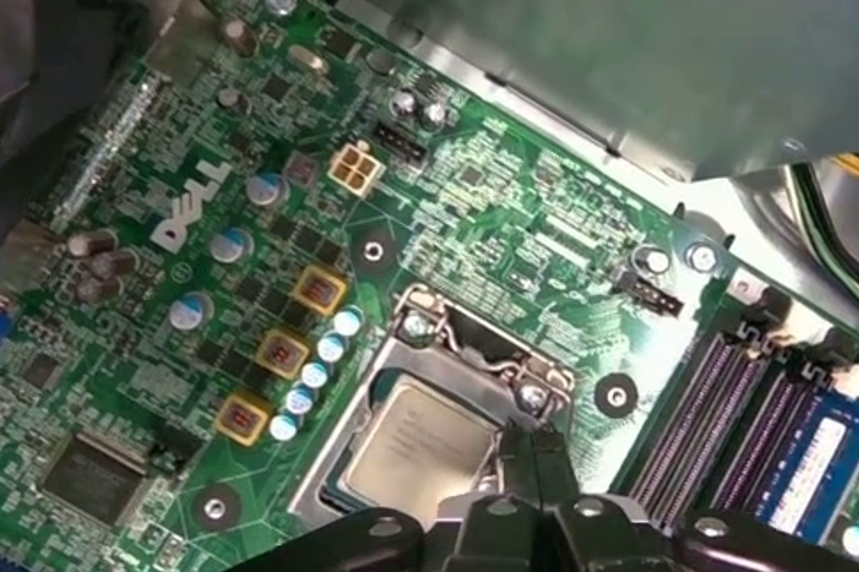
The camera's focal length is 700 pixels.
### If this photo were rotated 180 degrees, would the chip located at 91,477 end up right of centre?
yes

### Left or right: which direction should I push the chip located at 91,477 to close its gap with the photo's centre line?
right

